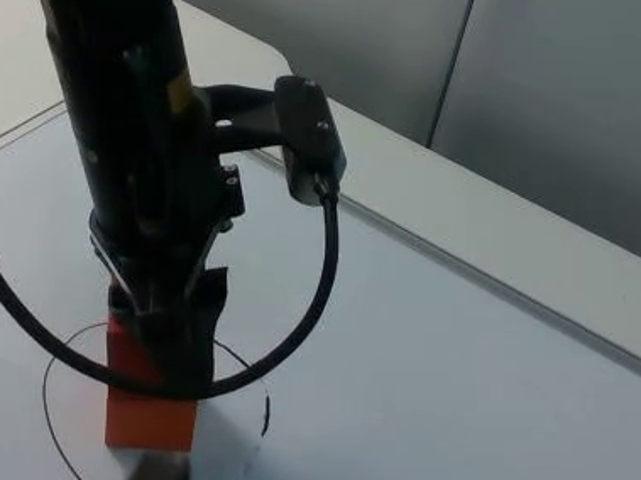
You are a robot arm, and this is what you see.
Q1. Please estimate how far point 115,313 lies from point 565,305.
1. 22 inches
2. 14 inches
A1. 2

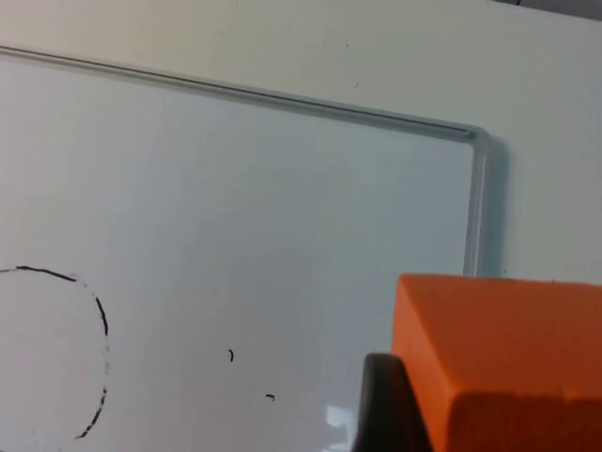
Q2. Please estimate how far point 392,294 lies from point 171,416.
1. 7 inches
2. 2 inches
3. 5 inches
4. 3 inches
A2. 1

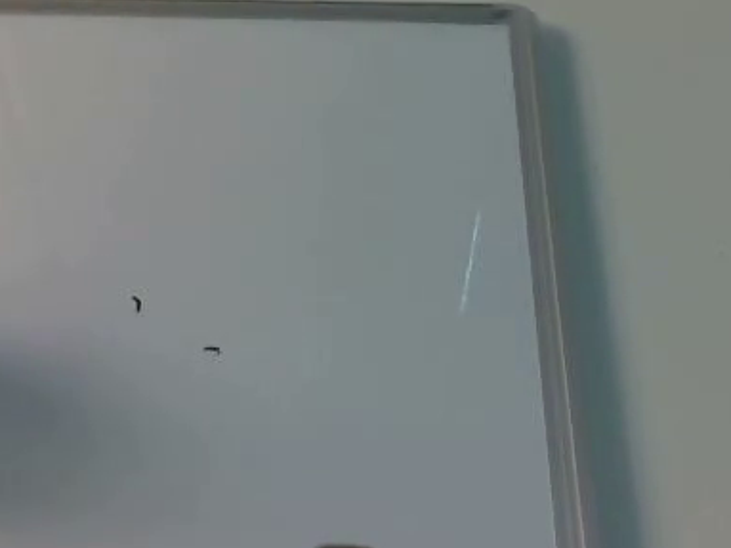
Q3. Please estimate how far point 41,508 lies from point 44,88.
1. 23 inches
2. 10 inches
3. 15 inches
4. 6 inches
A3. 2

